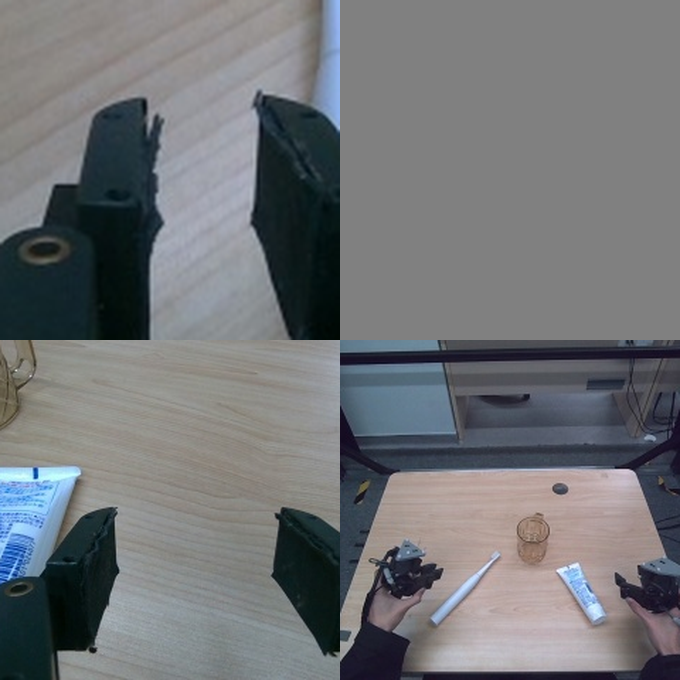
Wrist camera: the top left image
what is distance of the spot at (64, 246) to the camera
Report lengths in centimetres. A rough figure will do.
approx. 7 cm
Can you estimate how far the spot at (298, 21) is from the spot at (64, 246) (centimetres)? A rough figure will do.
approx. 17 cm
Which is nearest the camera out of the spot at (298, 21) and the spot at (300, 329)?
the spot at (300, 329)
The spot at (321, 35) — depth (centimetres)? A rough figure will do.
approx. 21 cm
Find the distance between the spot at (33, 4) and the spot at (323, 59). Report lengths in centimetres. A rough figure will do.
approx. 10 cm
i need the depth for the spot at (33, 4)
Report lengths in centimetres. A rough figure will do.
approx. 21 cm
Tell me how far into the scene the spot at (289, 39) sits, measured from the camera. Report lengths in centimetres. A rough figure will do.
approx. 22 cm
Distance, the spot at (321, 35) to the spot at (300, 329) (centimetres)? A rough figure will do.
approx. 15 cm
